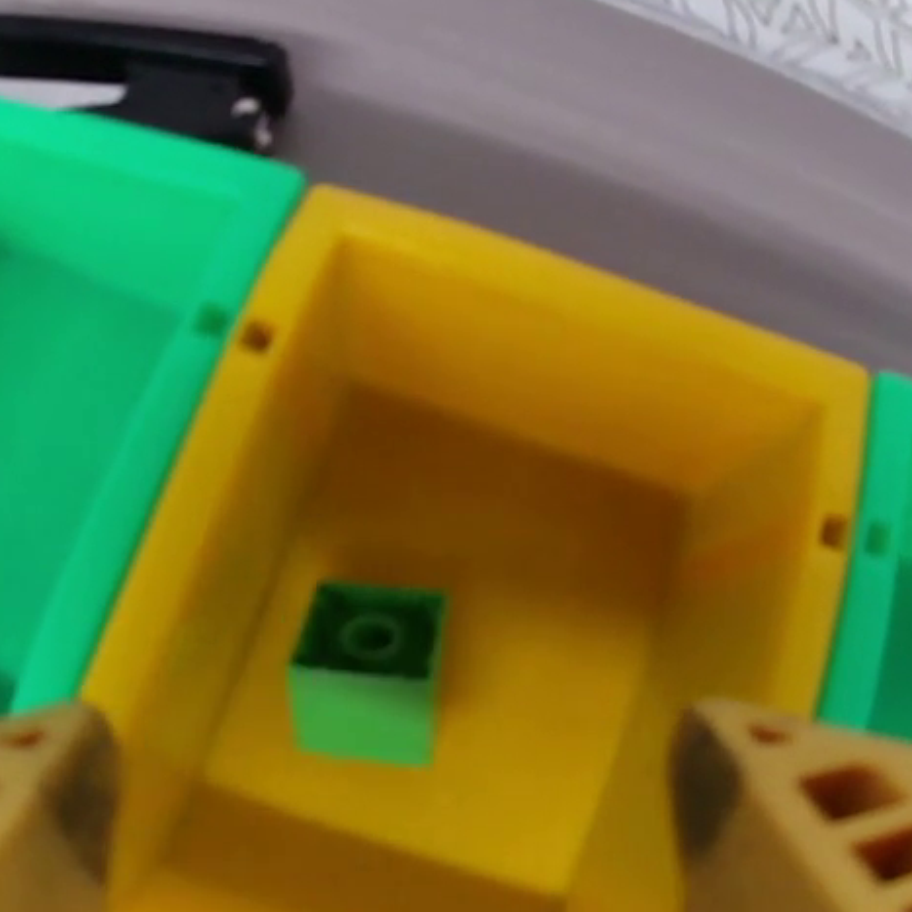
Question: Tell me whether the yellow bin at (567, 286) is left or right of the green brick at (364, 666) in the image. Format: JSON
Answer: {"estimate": "right"}

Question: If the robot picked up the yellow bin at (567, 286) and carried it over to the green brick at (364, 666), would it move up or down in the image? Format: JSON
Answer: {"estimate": "down"}

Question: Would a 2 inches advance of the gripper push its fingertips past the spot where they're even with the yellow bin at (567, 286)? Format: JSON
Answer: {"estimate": false}

